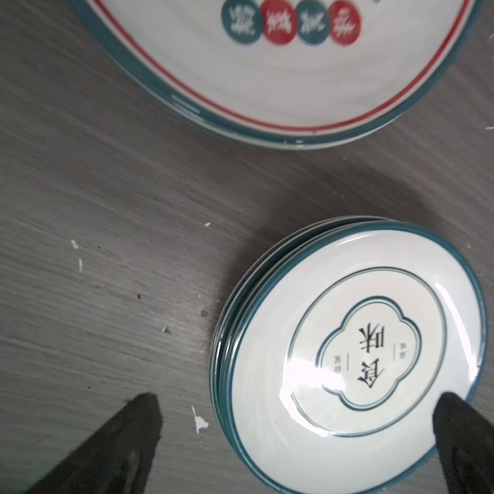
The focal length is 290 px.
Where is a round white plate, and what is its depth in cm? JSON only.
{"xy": [359, 337], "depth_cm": 17.6}
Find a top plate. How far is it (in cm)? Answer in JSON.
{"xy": [295, 72], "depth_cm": 13.2}
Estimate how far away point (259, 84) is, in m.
0.127
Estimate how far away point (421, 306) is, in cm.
17.9
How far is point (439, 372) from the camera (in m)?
0.195
